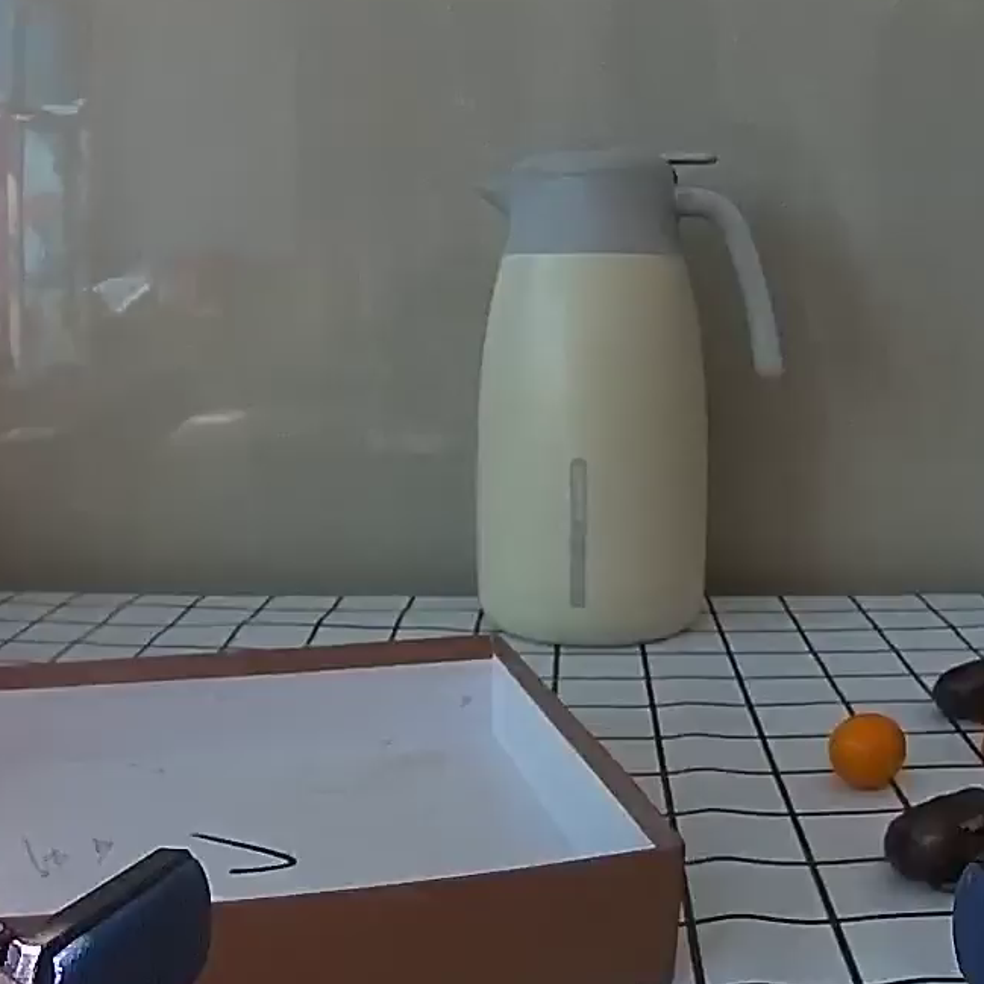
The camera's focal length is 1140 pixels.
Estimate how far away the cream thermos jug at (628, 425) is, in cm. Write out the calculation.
Real span ≈ 26.8 cm
Edge pixels: (621, 641), (638, 154)
Span in the image = √((638 - 621)² + (641 - 154)²) = 487 px
Depth = focal length · real span / span in the image = 1140 · 26.8 / 487 = 62.7 cm
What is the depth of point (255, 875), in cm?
37.0
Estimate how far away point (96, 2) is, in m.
0.673
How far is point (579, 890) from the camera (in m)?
0.298
